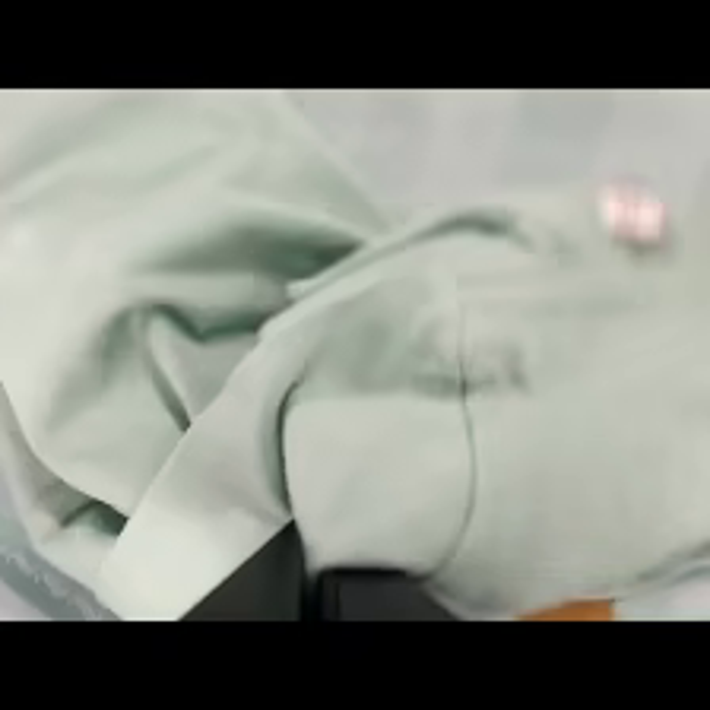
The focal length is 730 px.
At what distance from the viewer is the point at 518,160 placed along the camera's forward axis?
12.11 inches

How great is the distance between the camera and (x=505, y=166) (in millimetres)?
311

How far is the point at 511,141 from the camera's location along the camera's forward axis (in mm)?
311

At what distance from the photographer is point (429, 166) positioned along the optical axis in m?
0.332
